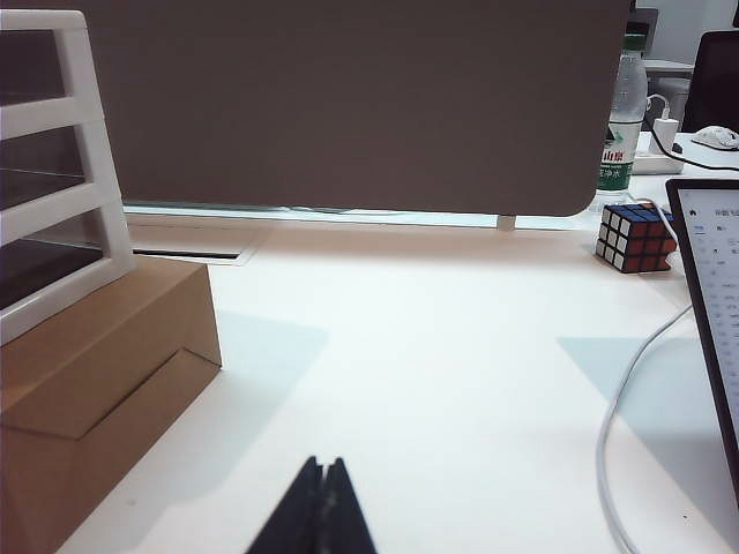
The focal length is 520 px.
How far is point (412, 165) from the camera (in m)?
0.654
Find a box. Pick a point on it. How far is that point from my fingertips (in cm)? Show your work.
Where the fingertips would meet: pixel (327, 479), depth ≈ 9.6 cm
Box: pixel (94, 381), depth ≈ 28.0 cm
Ahead = object depth - fingertip depth = 28.0 - 9.6 = 18.4 cm
Right of the fingertips ≈ -14.1 cm
Down from the fingertips ≈ 1.9 cm
Distance = √(ahead² + right² + down²) = √(18.4² + (-14.1)² + 1.9²) = 23.3 cm
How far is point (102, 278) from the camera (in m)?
0.332
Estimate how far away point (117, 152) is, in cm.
68.8
